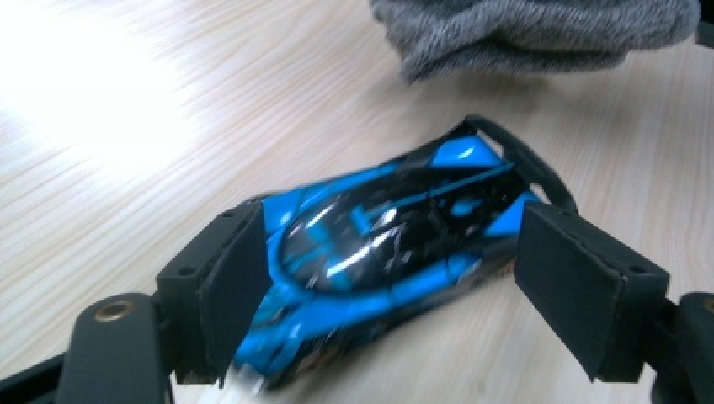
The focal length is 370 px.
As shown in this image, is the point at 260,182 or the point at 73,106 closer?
the point at 260,182

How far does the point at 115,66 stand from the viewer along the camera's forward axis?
0.750 feet

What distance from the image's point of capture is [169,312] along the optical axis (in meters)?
0.07

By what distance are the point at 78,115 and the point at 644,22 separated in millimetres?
287

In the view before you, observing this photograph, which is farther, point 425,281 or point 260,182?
point 260,182

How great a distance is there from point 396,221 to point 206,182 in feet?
0.33

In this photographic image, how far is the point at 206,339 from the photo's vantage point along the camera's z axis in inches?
2.59

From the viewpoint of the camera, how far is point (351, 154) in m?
0.20

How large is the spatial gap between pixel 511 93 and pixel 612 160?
2.97 inches

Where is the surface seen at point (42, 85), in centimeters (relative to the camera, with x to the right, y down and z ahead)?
(-18.4, -6.9, 21.2)

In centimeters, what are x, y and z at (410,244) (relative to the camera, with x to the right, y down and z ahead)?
(2.0, 1.6, 13.6)

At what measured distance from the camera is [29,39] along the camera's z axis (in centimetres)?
23.6

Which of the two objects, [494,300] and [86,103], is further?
[86,103]

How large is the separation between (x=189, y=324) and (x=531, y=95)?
256mm

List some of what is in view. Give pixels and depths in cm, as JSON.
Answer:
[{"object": "car", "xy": [396, 228], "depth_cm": 13.9}]

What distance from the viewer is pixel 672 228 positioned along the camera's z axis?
0.622ft

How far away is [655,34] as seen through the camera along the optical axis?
164mm

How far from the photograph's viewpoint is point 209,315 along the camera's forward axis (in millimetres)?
66
